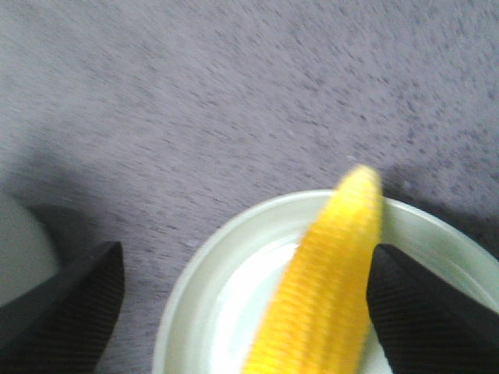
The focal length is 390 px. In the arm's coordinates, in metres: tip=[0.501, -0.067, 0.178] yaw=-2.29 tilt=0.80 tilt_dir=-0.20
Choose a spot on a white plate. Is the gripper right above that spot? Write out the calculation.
White plate: at (221, 295)
Where the gripper would land: (306, 280)
Offset right in the image ≈ -0.068 m
Offset up in the image ≈ -0.007 m
Image right, in the arm's axes = (cos(yaw), sin(yaw)) = (cos(-2.29), sin(-2.29)) = (-0.659, -0.752)
Image up, in the arm's axes = (-sin(yaw), cos(yaw)) = (0.752, -0.659)
Move = offset right × image right + offset up × image up = -0.068 × (-0.659, -0.752) + (-0.007) × (0.752, -0.659) = (0.040, 0.056) m
Goal = tip + move = (0.501, -0.067) + (0.040, 0.056) = (0.541, -0.011) m
Distance to move = √(0.040² + 0.056²) = 0.069 m
Lined up (within 0.02 m)? 0.069 ≥ 0.02, so no
